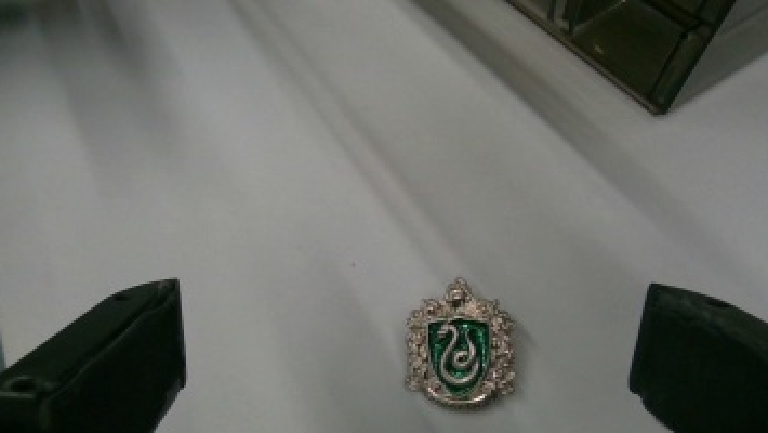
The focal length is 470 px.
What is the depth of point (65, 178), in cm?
21.3
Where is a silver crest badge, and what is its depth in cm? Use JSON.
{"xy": [459, 336], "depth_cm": 14.3}
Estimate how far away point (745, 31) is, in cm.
15.4
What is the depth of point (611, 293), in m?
0.151
